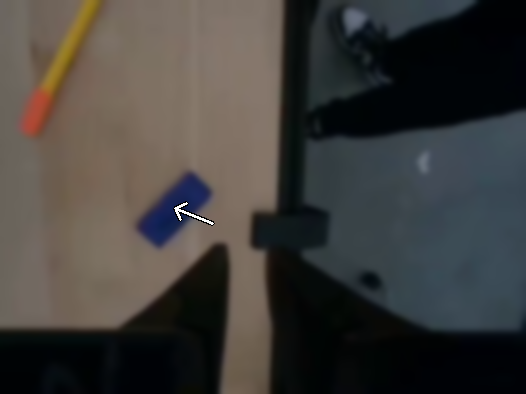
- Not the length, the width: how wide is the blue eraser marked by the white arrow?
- approximately 2.2cm
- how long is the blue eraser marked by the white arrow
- approximately 5.0cm
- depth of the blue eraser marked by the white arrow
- approximately 22.5cm
